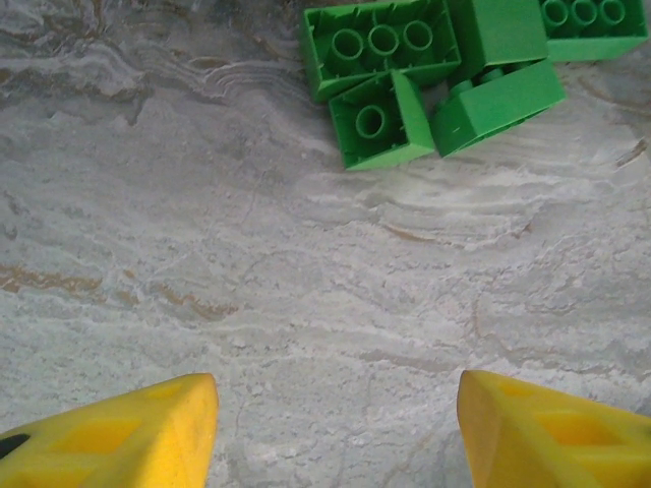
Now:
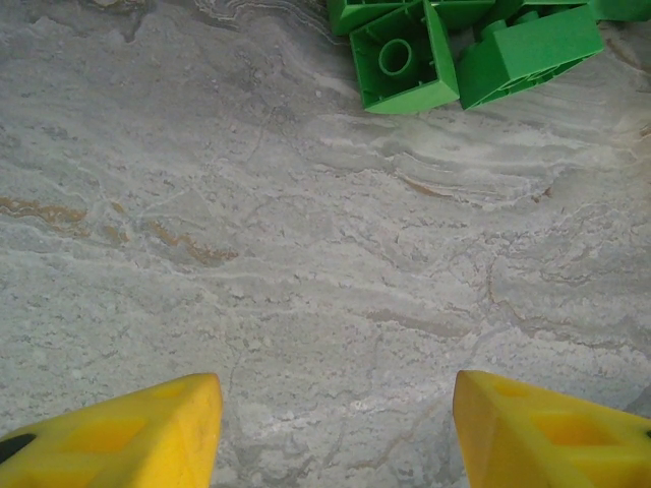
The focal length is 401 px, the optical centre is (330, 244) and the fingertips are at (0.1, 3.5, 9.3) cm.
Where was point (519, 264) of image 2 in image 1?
[503, 299]
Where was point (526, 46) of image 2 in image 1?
[491, 102]
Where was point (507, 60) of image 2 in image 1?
[473, 117]
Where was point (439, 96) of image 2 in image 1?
[414, 152]
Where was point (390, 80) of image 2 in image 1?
[367, 142]
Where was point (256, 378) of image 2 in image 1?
[260, 420]
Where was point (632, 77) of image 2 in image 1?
[605, 111]
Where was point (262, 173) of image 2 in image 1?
[256, 232]
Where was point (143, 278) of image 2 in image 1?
[155, 335]
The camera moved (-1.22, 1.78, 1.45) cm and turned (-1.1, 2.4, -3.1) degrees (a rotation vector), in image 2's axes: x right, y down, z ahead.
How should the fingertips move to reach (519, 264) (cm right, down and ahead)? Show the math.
In image 1: (503, 299)
Lens distortion: small
Corrected for the turn = (503, 299) rotated by (1.1, -2.4, 3.1) degrees = (480, 299)
Disparity in x = 480 - 519 = -39 px
Pixels from centre = 480 - 330 = 150 px
Depth = (focal length * move right - pixels from centre * move ahead) / disparity = (401 * (-1.22) - 150 * 1.45) / (-39) = (-489.22 - 217.5) / (-39) = -706.72 / (-39) = 18.1 cm
Right of the camera = (x - centre x) * depth / focal length = (519 - 330) * 18.1 / 401 = 8.5 cm
Down from the camera = (y - centre y) * depth / focal length = (264 - 244) * 18.1 / 401 = 0.9 cm
From the fingertips = (right, down, depth) - fingertips = (8.5, 0.9, 18.1) - (0.1, 3.5, 9.3) = (8.4, -2.6, 8.8) cm
If I closed now, would that point be between the fingertips? no
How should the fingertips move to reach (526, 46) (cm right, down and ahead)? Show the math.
In image 1: (491, 102)
Lens distortion: small
Corrected for the turn = (491, 102) rotated by (1.1, -2.4, 3.1) degrees = (480, 104)
Disparity in y = 104 - 46 = 58 px
Pixels from centre = 104 - 244 = -140 px
Depth = (focal length * move down - pixels from centre * move ahead) / disparity = (401 * 1.78 - (-140) * 1.45) / 58 = (713.78 - (-203)) / 58 = 916.78 / 58 = 15.8 cm
Right of the camera = (x - centre x) * depth / focal length = (526 - 330) * 15.8 / 401 = 7.7 cm
Down from the camera = (y - centre y) * depth / focal length = (46 - 244) * 15.8 / 401 = -7.8 cm
From the fingertips = (right, down, depth) - fingertips = (7.7, -7.8, 15.8) - (0.1, 3.5, 9.3) = (7.6, -11.3, 6.5) cm
If I closed now, would that point be between the fingertips? no
